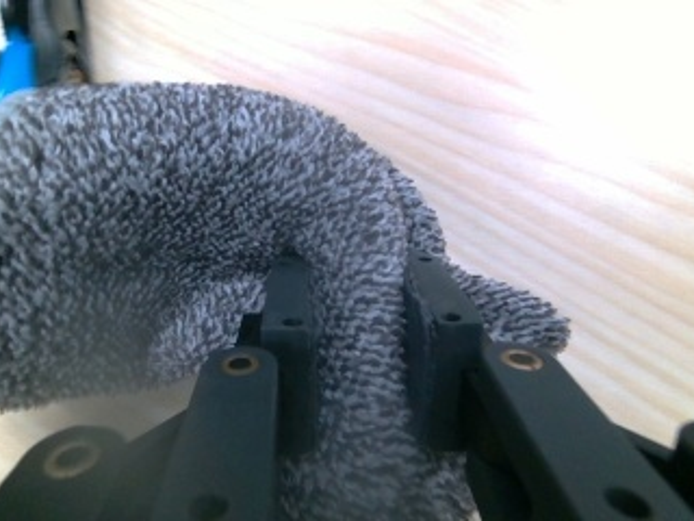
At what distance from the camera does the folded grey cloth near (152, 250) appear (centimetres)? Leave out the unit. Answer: 7.9
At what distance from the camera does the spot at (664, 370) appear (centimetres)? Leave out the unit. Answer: 13.6
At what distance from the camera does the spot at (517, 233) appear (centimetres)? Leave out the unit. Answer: 14.6
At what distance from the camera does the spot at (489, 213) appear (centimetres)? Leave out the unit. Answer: 14.7
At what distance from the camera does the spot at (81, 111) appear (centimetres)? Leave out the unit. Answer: 7.2
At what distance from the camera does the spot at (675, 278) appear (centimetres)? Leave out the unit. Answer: 14.6
